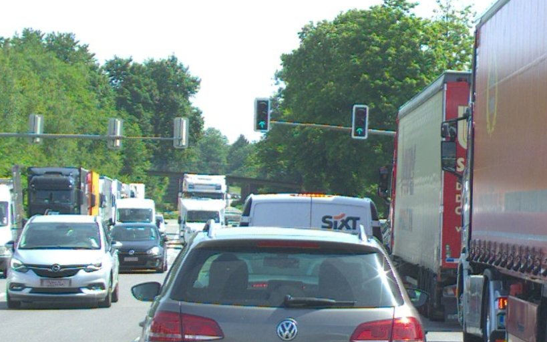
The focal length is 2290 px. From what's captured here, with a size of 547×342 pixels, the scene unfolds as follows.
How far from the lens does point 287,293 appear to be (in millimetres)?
12751

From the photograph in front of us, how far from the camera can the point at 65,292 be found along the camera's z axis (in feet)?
132

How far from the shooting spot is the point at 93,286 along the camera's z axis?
40.4 meters

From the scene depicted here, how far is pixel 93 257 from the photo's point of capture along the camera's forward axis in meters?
40.4

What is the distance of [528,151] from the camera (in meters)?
23.7
